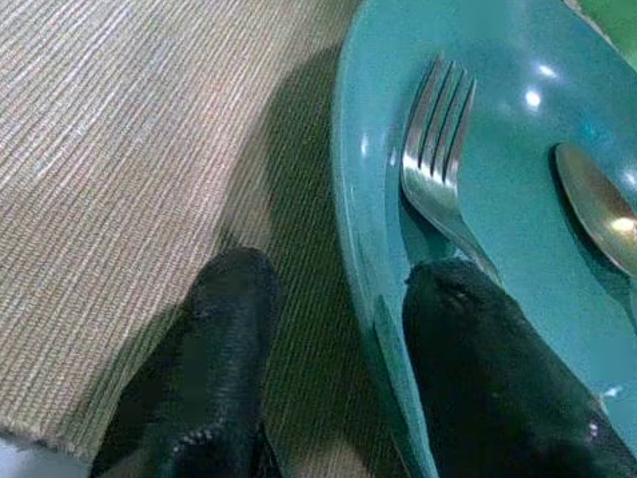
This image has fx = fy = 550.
Input: How far is the surface at x=98, y=271 located from the surface at x=51, y=208 (millimetres)?
Output: Approximately 15 millimeters.
Input: For the surface at x=127, y=136 and the surface at x=231, y=347, whose distance to the camera is larger?
Output: The surface at x=127, y=136.
Input: Q: distance between the surface at x=433, y=449 and the surface at x=127, y=136 (millimetres)?
Output: Approximately 86 millimeters.
Input: I want to know how far the surface at x=309, y=194 is from the camera. Use millimetres.
Output: Approximately 138 millimeters.
